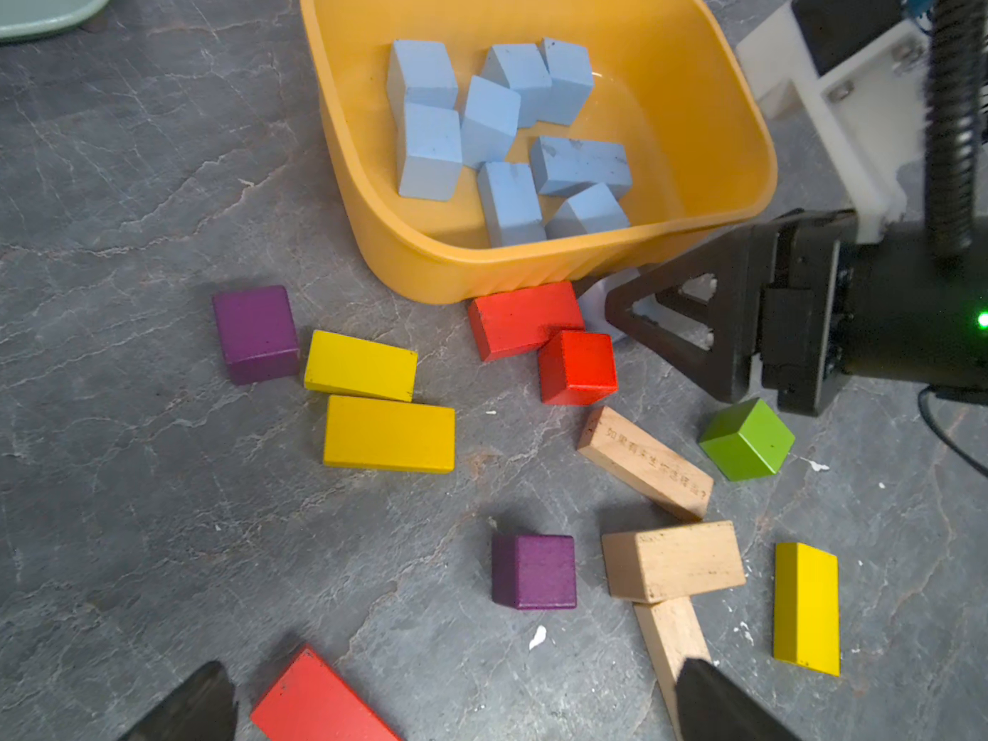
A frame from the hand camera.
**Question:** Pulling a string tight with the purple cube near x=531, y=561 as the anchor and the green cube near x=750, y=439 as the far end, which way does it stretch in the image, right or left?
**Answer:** right

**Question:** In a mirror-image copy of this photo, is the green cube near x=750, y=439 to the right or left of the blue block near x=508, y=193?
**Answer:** left

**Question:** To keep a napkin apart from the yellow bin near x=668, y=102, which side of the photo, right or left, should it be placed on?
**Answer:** left

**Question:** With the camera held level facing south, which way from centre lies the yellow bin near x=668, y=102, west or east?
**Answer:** west

